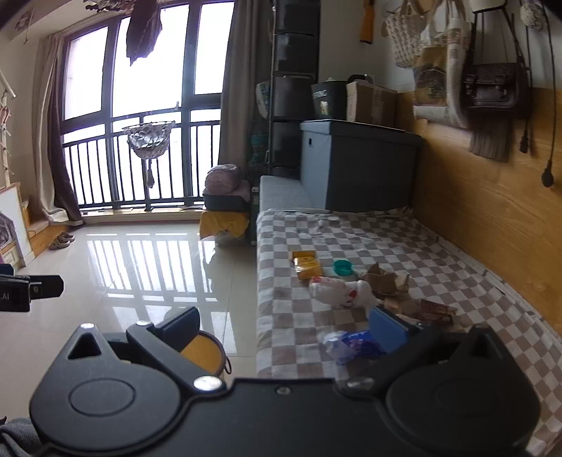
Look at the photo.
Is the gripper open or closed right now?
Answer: The gripper is open, with a wide gap between its two fingers.
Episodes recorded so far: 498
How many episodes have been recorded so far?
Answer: 498 episodes
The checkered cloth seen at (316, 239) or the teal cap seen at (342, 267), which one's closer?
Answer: The teal cap, it seems.
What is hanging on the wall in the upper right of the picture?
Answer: Several bags hang there, including a dark one with a flap and a long strap.
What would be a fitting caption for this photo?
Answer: A robot gripper reaches over a checkered surface scattered with small items in a bright room with tall windows.
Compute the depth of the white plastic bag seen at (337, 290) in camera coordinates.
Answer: 484 mm or so.
